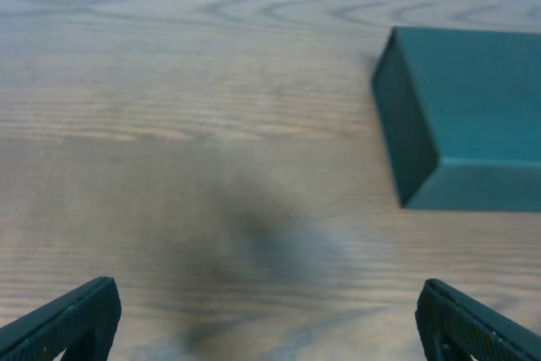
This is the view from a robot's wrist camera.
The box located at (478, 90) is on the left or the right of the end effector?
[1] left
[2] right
[2]
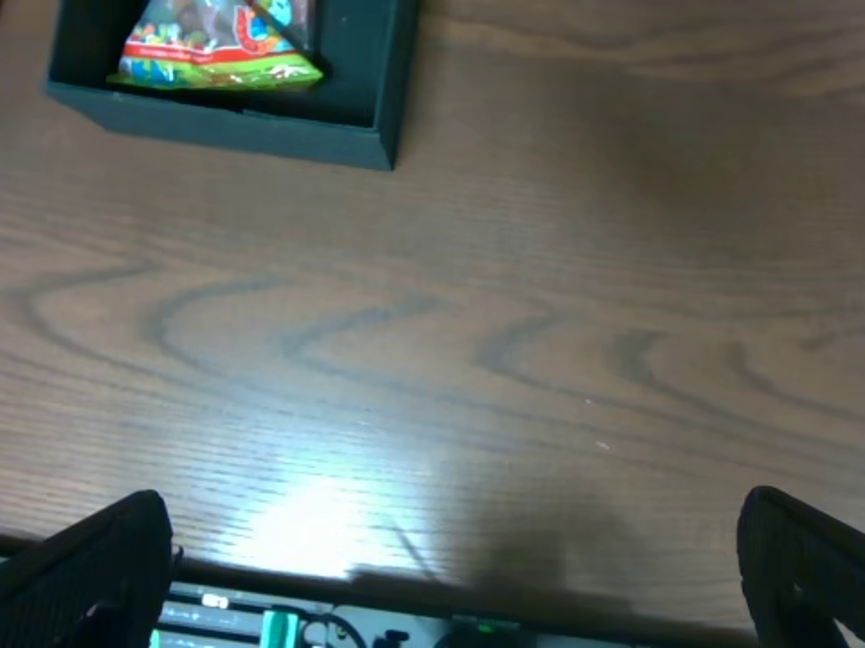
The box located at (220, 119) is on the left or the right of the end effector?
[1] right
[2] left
[2]
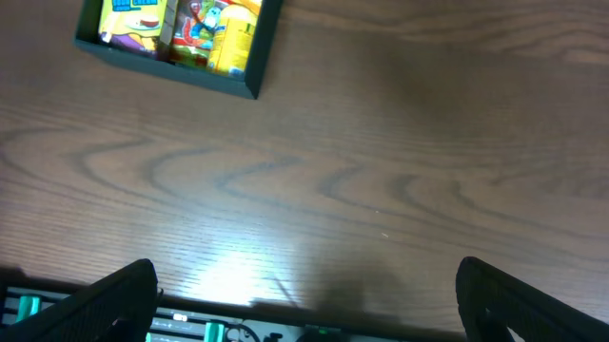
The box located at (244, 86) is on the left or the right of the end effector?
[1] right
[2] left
[2]
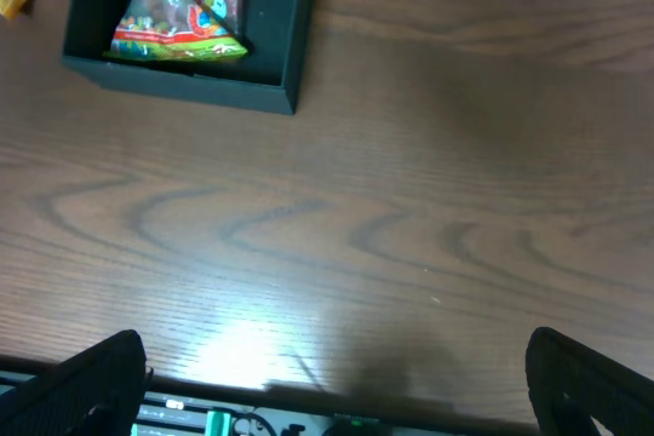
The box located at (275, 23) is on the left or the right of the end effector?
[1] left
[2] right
[1]
